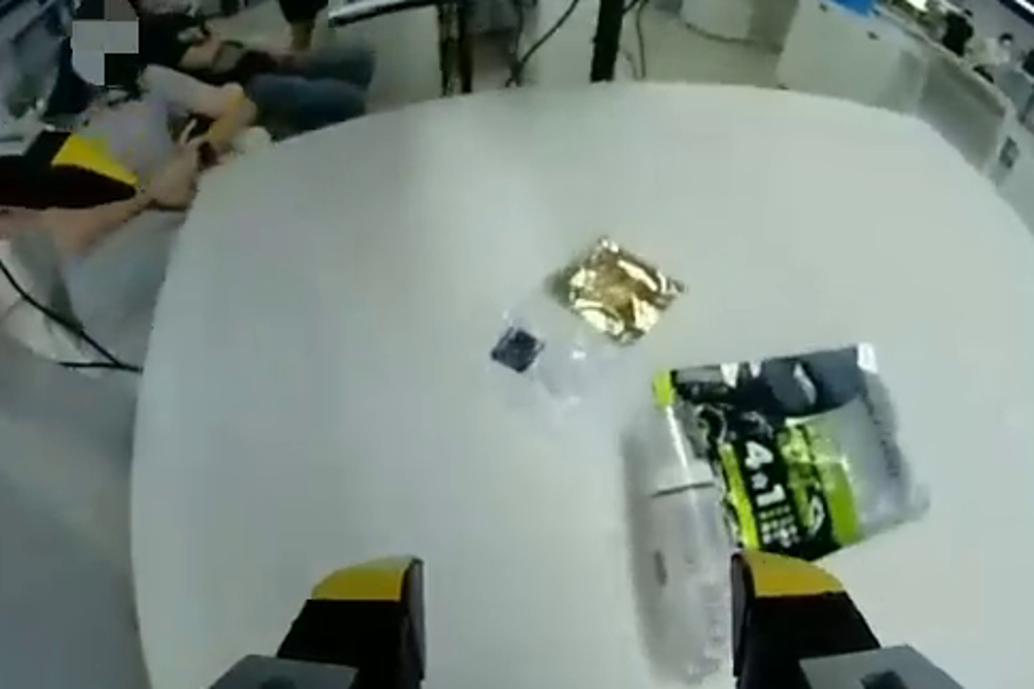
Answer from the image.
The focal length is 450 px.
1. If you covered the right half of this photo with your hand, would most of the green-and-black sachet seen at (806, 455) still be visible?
No.
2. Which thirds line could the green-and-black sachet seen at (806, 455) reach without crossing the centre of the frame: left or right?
Right.
